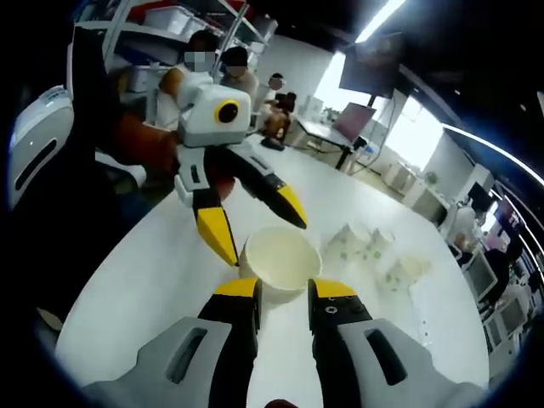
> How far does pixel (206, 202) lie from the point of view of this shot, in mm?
137
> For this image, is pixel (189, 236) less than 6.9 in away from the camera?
No.
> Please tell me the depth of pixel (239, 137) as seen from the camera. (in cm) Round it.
20
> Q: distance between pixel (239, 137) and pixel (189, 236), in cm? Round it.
17
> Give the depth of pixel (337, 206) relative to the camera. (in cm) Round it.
51
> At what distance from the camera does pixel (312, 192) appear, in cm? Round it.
52
